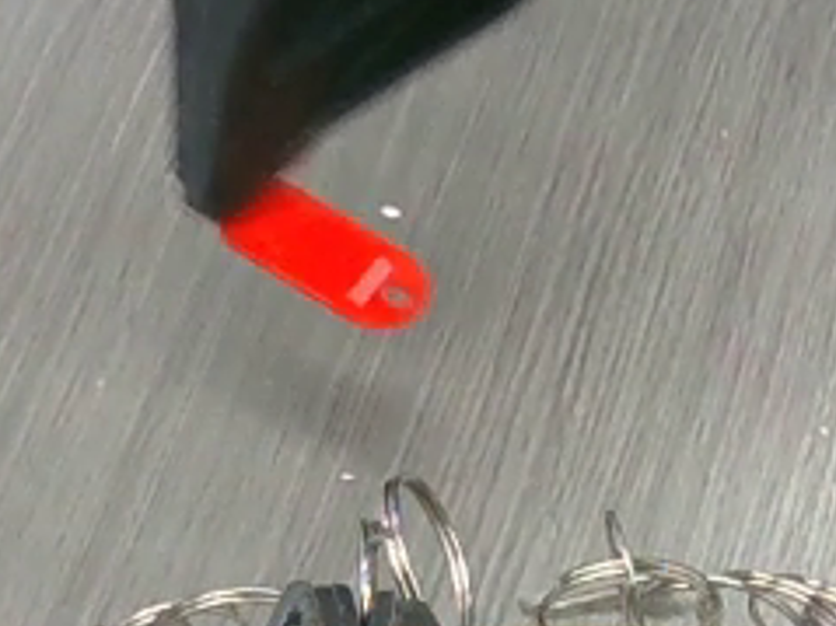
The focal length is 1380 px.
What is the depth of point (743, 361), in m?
0.36
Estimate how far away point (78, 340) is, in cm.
39.4
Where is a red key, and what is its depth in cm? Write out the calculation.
Position in the image: (330, 257)
Endpoints: (248, 208), (422, 312)
Size in pixels = sqrt((422 - 248)**2 + (312 - 208)**2) = 203 px
Physical size ~ 4.1 cm
Depth = focal length * physical size / size in pixels = 1380 * 4.1 / 203 = 27.9 cm
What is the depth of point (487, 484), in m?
0.36
